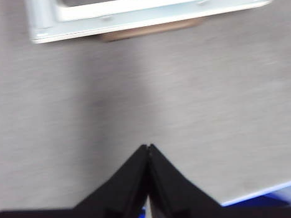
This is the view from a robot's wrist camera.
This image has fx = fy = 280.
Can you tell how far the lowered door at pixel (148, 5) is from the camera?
approximately 33.4 centimetres
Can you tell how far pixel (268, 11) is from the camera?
approximately 39.6 centimetres
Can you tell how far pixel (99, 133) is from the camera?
approximately 32.9 centimetres
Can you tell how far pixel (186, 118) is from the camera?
approximately 34.2 centimetres
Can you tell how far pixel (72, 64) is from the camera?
approximately 35.1 centimetres
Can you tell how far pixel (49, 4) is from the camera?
approximately 32.2 centimetres
